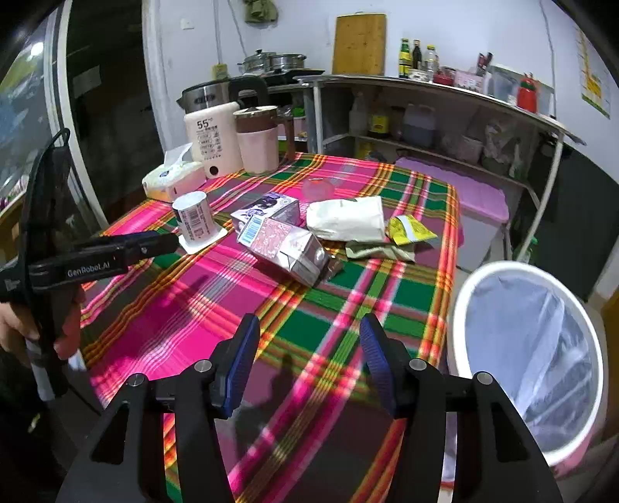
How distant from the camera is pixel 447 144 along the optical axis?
878 mm

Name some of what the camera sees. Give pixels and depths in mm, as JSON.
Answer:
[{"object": "white bag", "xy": [346, 219], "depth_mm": 240}, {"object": "green wrapper", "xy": [379, 252], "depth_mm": 241}, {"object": "plaid cloth", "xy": [240, 294], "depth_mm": 225}, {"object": "yellow wrapper", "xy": [410, 230], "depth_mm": 240}, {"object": "pink carton", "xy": [286, 248], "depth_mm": 193}]

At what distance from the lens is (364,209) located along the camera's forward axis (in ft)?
0.770

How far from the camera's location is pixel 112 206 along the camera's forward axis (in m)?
2.002

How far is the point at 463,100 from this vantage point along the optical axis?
0.790 m

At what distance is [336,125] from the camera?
1062 mm

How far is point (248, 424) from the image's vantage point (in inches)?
5.23

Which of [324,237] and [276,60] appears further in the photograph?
[276,60]

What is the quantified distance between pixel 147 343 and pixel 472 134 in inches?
54.91

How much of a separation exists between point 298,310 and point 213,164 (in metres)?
0.400

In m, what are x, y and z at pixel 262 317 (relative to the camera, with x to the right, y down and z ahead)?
(-0.040, 0.050, 0.204)

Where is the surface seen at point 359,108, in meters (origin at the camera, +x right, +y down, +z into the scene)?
(0.262, -0.766, 1.011)

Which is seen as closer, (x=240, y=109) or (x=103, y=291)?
(x=103, y=291)

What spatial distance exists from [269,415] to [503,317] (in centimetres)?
30.2

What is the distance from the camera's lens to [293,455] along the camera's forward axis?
11.6 centimetres

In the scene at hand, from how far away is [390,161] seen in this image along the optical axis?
1185 mm

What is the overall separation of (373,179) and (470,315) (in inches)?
11.05

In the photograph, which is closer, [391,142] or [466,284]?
[466,284]
